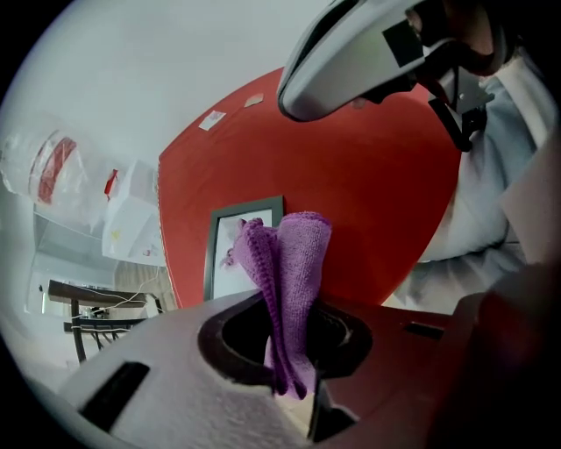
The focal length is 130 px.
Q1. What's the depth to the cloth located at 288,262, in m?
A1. 0.090

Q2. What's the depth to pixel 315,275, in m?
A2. 0.084

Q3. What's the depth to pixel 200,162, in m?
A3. 0.276

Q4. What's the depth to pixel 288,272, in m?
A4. 0.087

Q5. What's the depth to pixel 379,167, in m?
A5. 0.147

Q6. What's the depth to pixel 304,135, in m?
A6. 0.205

